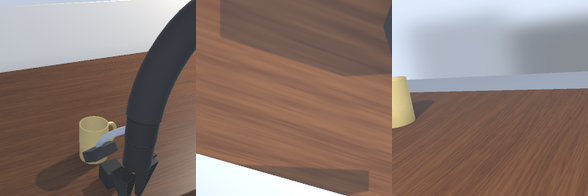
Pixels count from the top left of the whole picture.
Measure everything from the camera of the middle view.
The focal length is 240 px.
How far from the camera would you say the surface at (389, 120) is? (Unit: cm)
around 9 cm
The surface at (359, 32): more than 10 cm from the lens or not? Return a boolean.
false
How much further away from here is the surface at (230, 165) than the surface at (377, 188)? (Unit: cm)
around 133 cm
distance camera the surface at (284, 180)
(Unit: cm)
around 139 cm
